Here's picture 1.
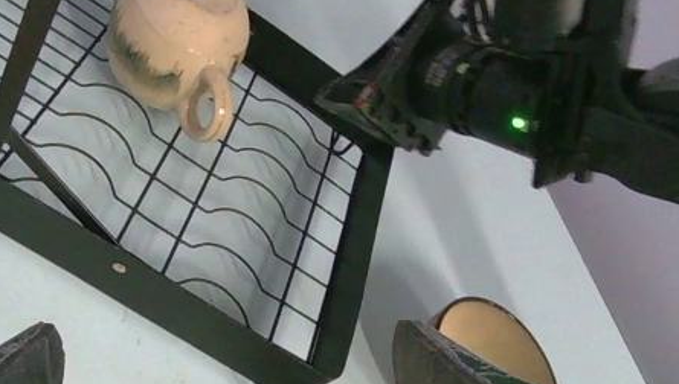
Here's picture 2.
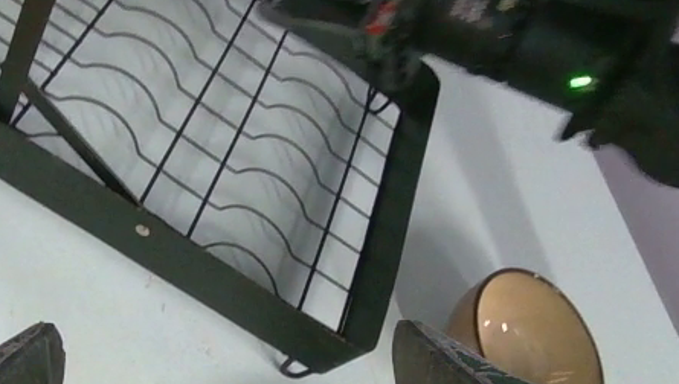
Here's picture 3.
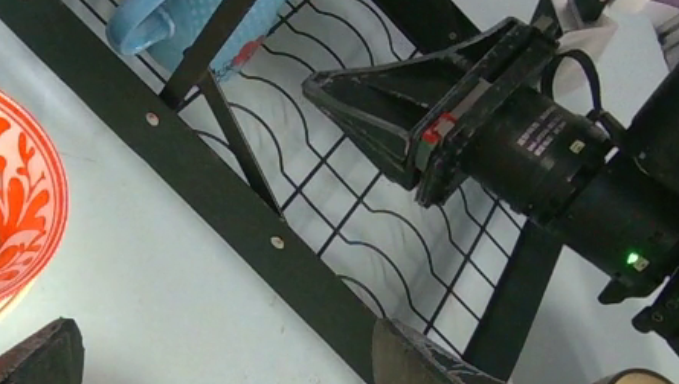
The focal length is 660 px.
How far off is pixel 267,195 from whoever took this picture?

35.4 cm.

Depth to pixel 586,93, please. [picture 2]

38.1 cm.

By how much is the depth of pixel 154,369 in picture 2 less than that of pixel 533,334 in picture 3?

16.4 cm.

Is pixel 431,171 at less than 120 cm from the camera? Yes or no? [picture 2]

Yes.

